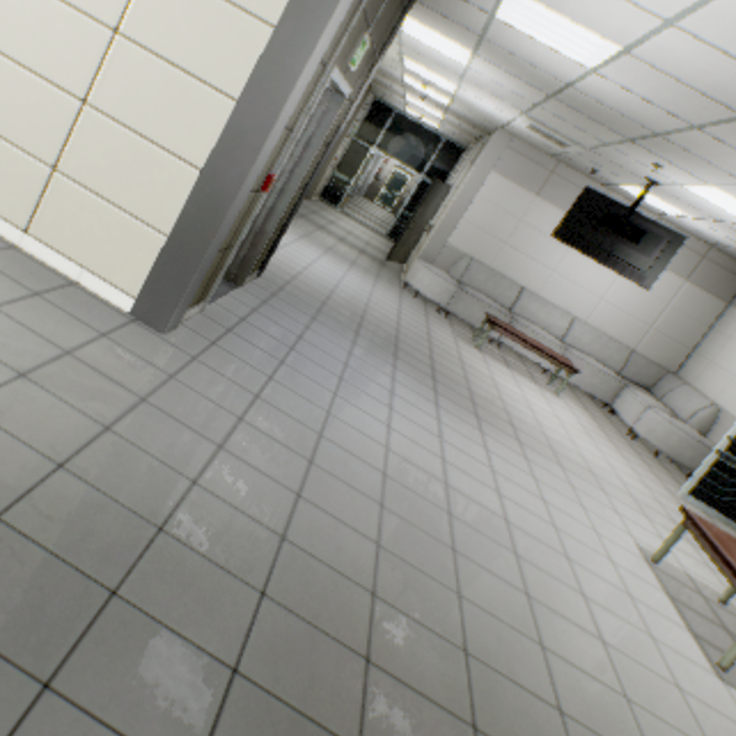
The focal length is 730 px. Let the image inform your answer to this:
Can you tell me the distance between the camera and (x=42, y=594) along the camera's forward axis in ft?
7.57

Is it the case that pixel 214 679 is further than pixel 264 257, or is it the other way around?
pixel 264 257

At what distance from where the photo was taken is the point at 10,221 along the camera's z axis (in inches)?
190

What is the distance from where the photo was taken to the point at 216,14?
445cm

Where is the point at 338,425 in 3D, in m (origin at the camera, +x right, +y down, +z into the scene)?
(-0.25, 0.41, 5.35)

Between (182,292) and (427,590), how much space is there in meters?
2.46

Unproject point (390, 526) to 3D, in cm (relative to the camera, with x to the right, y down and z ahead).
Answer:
(10, 91, 436)

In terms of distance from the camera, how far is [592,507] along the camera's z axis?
730 centimetres

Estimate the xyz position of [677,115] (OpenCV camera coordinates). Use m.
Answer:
(2.59, -2.18, 6.70)

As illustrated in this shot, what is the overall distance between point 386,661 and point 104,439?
5.22 feet

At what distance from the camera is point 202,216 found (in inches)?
186

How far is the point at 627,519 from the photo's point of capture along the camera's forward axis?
7.64m

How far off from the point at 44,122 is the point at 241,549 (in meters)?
3.29

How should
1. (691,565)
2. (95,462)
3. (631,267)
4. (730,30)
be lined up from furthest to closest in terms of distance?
(631,267) > (691,565) > (730,30) > (95,462)

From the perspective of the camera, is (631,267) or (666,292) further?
(666,292)

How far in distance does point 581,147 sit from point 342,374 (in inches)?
238

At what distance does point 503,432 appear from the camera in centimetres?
802

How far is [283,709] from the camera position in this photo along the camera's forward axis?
8.36 ft

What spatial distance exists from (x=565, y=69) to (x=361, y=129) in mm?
14795

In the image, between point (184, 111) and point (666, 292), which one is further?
point (666, 292)

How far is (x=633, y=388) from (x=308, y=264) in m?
6.33

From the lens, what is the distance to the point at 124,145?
184 inches

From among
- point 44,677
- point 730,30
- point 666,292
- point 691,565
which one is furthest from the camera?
point 666,292
